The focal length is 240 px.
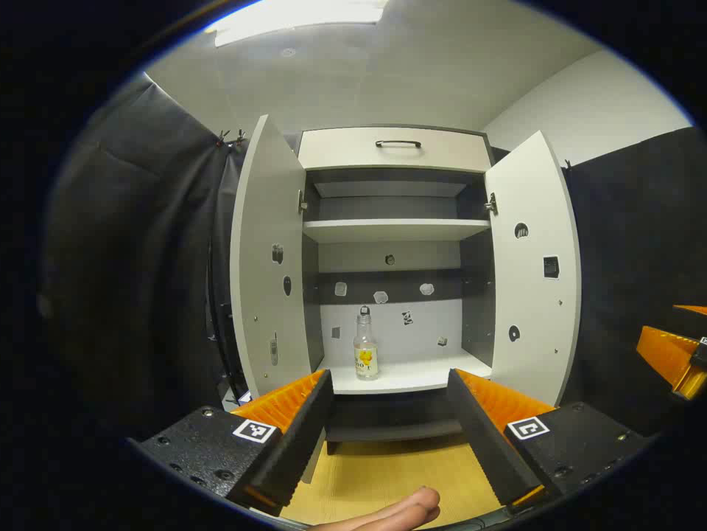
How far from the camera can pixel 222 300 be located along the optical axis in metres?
0.795

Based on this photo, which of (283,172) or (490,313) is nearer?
(283,172)

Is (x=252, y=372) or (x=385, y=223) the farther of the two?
(x=385, y=223)

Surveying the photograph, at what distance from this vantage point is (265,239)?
0.341 meters

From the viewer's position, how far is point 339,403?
0.676m

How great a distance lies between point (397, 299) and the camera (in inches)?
29.80

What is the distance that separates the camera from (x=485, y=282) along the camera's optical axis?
54.9cm

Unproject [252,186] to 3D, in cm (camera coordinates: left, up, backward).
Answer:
(14.1, 12.1, -28.7)

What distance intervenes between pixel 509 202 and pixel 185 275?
1004 millimetres

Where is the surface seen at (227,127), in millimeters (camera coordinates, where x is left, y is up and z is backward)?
(1367, 1583, -1782)

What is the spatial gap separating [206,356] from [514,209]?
1073mm

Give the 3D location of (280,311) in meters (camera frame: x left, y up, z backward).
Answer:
(0.129, -0.089, -0.388)

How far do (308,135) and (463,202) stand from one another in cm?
51.9

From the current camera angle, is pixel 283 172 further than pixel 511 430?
Yes

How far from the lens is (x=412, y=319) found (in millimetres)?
748

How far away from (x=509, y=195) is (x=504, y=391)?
1.529 ft

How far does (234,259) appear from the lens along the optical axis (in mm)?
263

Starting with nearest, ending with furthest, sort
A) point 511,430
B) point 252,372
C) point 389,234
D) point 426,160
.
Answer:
point 511,430
point 252,372
point 426,160
point 389,234

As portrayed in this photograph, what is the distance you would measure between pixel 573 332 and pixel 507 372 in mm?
237

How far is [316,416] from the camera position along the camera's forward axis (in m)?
0.107

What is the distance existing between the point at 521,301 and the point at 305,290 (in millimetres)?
510

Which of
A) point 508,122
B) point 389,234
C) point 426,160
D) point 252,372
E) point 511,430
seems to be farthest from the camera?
point 508,122

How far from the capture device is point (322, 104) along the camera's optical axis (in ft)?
5.546
